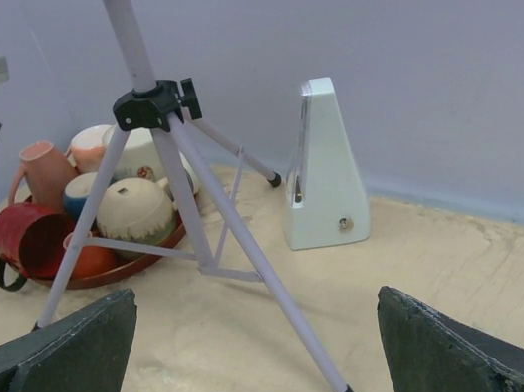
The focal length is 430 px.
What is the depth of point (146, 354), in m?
0.48
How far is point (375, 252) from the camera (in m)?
0.54
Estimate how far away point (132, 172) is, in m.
0.61
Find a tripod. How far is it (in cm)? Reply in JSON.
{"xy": [157, 109], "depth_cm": 34.4}
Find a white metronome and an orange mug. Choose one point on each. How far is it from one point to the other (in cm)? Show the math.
White metronome: at (328, 204), depth ≈ 52.3 cm
Orange mug: at (46, 168), depth ≈ 63.4 cm
Gap in the image plane ≈ 40.2 cm
Depth gap = 63.4 - 52.3 = 11.1 cm
Distance = sqrt(gap in the image plane^2 + depth gap^2) = sqrt(40.2^2 + 11.1^2) = 41.7 cm
